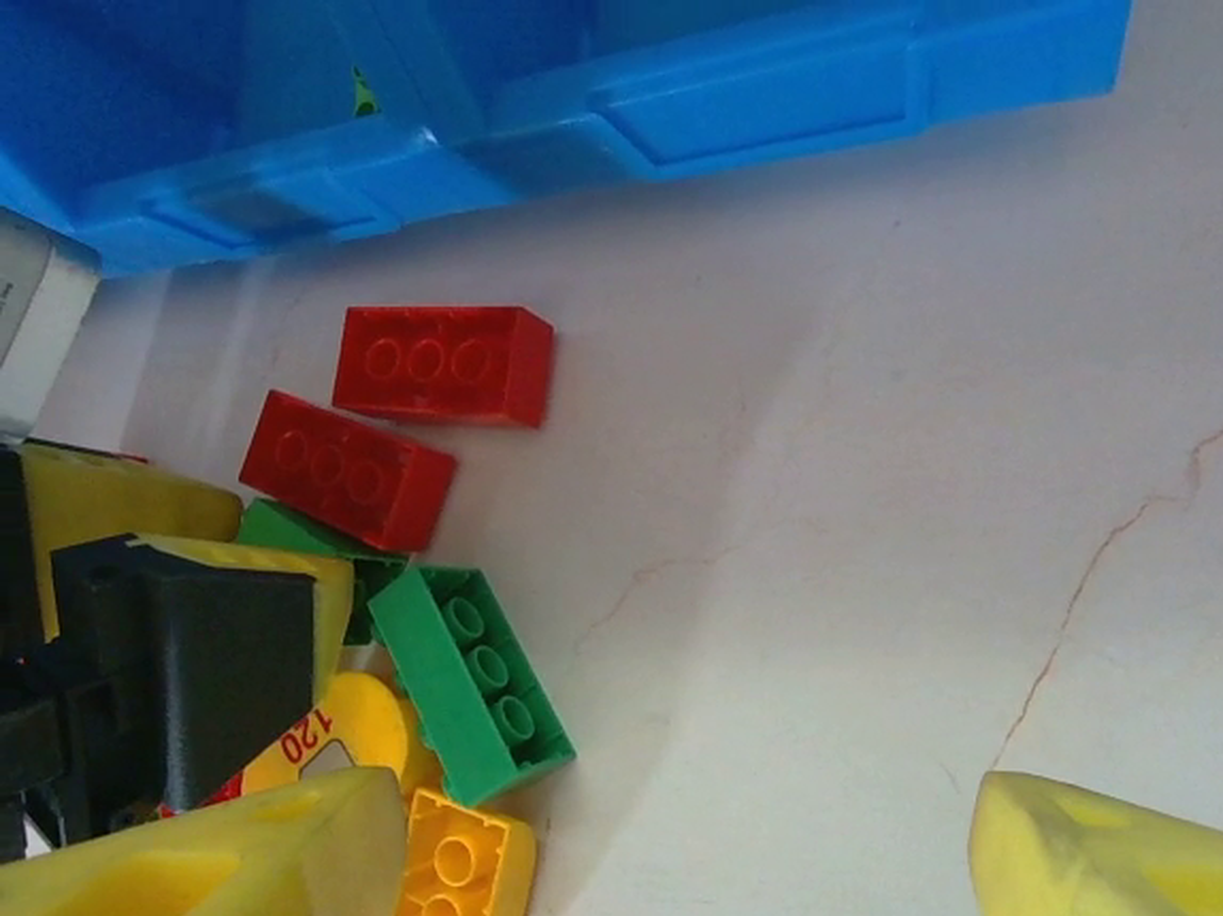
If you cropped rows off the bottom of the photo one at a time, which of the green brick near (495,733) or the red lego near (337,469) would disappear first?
The green brick.
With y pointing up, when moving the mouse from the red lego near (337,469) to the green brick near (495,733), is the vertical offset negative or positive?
Negative.
